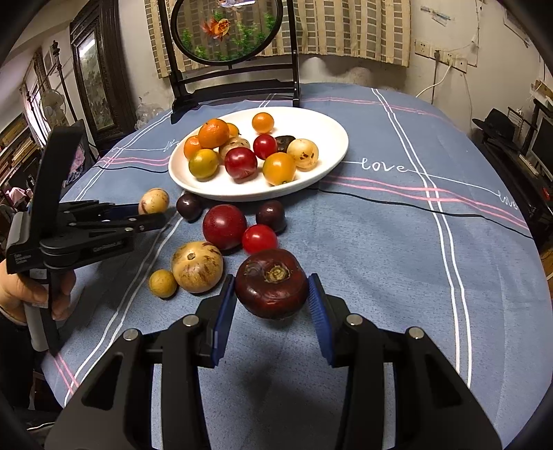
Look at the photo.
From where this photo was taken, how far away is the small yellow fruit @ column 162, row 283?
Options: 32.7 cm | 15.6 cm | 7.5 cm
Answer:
15.6 cm
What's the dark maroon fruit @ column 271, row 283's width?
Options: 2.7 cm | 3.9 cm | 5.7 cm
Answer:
3.9 cm
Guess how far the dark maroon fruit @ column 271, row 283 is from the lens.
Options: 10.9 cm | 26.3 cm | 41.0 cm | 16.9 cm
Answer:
10.9 cm
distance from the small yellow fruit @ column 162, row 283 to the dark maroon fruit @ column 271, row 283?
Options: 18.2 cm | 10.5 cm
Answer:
10.5 cm
